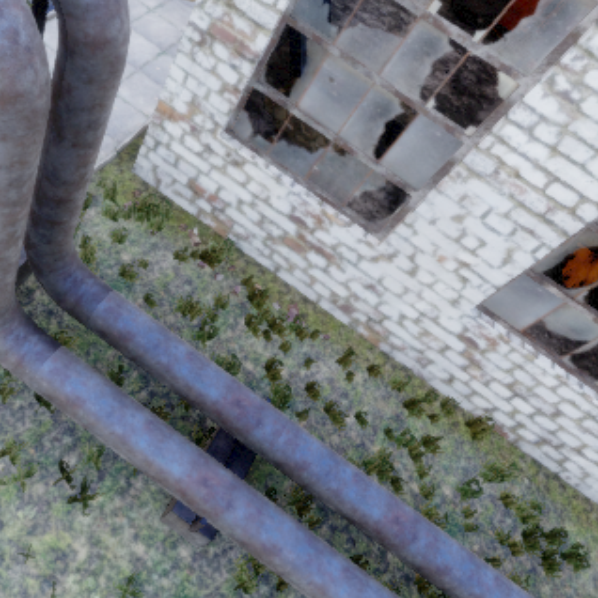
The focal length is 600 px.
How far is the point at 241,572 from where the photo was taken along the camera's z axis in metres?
7.58

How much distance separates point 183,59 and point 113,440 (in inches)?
207

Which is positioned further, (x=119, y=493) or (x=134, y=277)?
(x=134, y=277)

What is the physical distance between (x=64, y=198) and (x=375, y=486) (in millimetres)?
4947

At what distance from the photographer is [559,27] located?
18.9m

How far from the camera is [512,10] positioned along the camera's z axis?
1902cm

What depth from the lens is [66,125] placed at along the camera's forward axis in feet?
16.6

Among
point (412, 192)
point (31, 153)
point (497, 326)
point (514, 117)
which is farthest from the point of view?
point (497, 326)

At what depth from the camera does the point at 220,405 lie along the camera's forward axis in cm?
728

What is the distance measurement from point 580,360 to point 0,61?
11500 mm

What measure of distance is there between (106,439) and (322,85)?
8.87 meters

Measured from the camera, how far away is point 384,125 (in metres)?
12.6

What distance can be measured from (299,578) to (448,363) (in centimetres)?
460

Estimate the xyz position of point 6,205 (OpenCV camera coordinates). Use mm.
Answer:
(-2429, -773, 4642)

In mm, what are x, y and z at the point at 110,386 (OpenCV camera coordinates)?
(-2154, 970, 6671)

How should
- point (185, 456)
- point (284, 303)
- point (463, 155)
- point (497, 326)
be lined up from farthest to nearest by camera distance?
point (284, 303) → point (497, 326) → point (463, 155) → point (185, 456)

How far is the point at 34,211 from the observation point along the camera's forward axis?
6095 mm

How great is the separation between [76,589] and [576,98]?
7.63m

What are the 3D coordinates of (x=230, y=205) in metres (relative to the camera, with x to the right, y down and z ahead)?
(-1.16, -1.55, 9.71)

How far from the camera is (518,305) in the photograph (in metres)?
12.3

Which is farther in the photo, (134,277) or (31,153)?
(134,277)

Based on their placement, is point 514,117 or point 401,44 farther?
point 401,44

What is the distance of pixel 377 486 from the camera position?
7.71 metres
